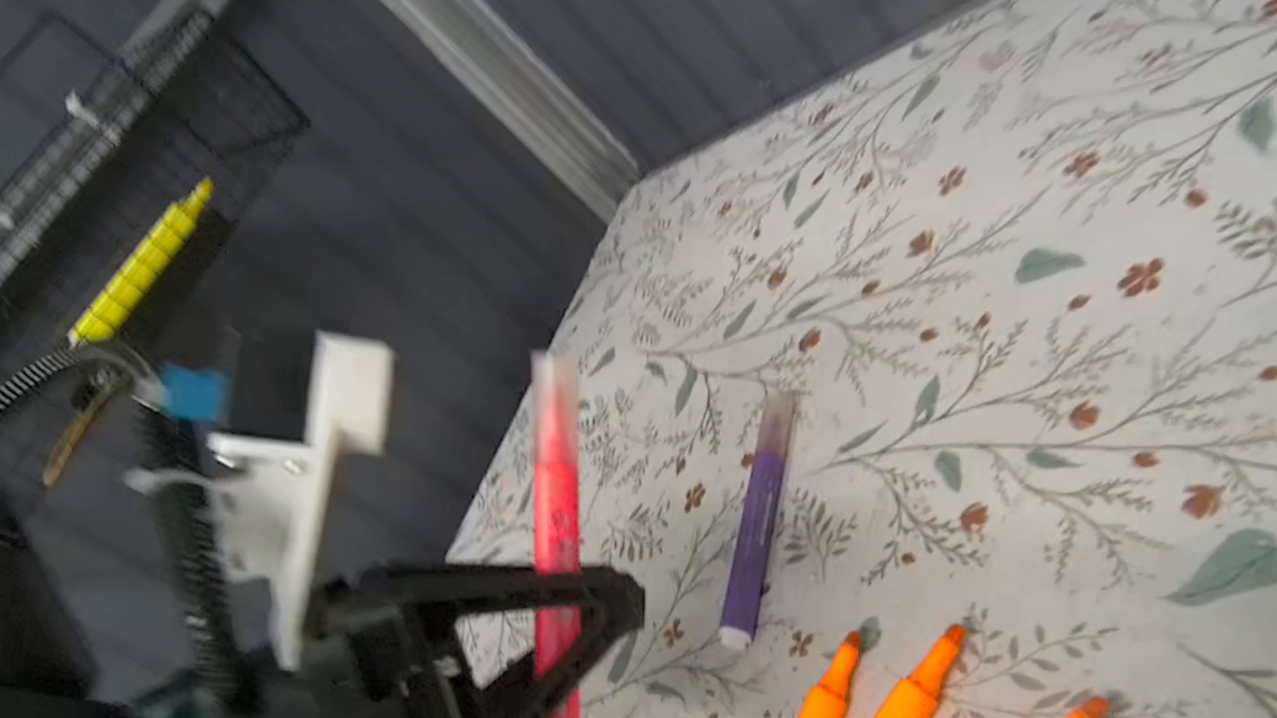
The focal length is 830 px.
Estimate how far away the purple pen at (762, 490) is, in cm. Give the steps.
True span: about 13.6 cm
Edge pixels: (734, 649), (780, 393)
Span in pixels = sqrt((780 - 734)^2 + (649 - 393)^2) = 260 px
Depth = focal length * true span / span in pixels = 830 * 13.6 / 260 = 43.4 cm
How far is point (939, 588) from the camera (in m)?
0.32
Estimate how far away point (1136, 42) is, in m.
0.40
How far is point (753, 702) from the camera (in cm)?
36.1
